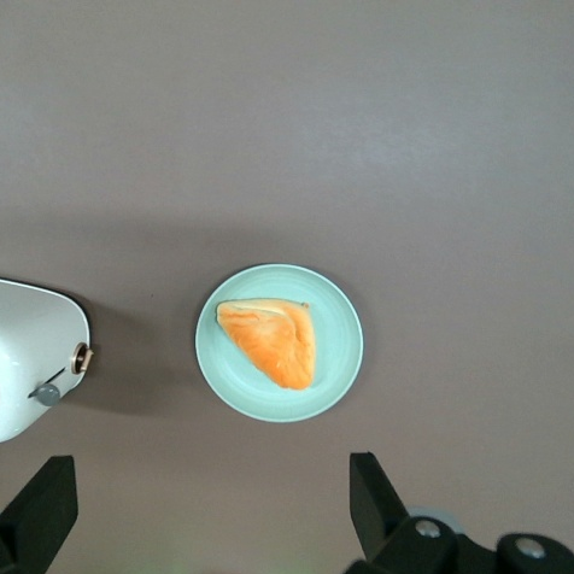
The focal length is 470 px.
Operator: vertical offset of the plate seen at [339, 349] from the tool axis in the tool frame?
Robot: Down 7.0 centimeters
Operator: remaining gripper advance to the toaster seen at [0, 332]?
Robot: About 30.3 centimeters
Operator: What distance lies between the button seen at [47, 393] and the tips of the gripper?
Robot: About 37.2 centimeters
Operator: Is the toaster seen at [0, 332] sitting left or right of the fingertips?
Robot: Left
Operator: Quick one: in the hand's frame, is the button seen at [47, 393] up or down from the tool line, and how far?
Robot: Down 9.1 centimeters
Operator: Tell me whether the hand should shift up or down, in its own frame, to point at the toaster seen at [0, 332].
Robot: Down
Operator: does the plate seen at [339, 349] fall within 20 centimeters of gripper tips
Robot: No
